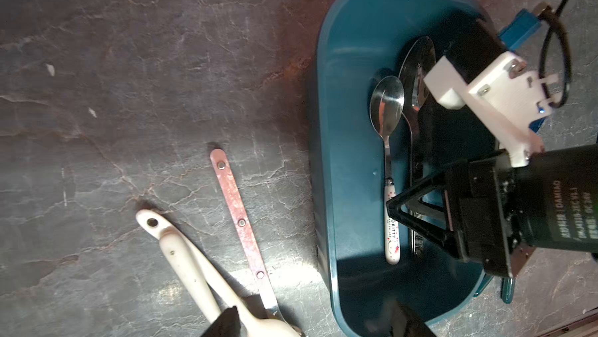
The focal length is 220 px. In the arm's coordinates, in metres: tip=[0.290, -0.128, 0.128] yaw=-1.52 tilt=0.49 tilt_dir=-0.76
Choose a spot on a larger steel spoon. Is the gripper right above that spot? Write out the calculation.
Larger steel spoon: at (416, 64)
Spot straight below the gripper: (270, 232)
Error right in the picture ≈ 0.132 m
Error up in the picture ≈ 0.140 m
Picture right, in the arm's axes = (cos(yaw), sin(yaw)) = (cos(-1.52), sin(-1.52)) = (0.051, -0.999)
Picture up, in the arm's axes = (-sin(yaw), cos(yaw)) = (0.999, 0.051)
Move = error right × picture right + error up × picture up = 0.132 × (0.051, -0.999) + 0.140 × (0.999, 0.051) = (0.147, -0.125) m
New position = tip + move = (0.290, -0.128) + (0.147, -0.125) = (0.437, -0.253) m
Distance to move = √(0.147² + (-0.125)²) = 0.193 m
Lined up (within 0.02 m)? 0.193 ≥ 0.02, so no
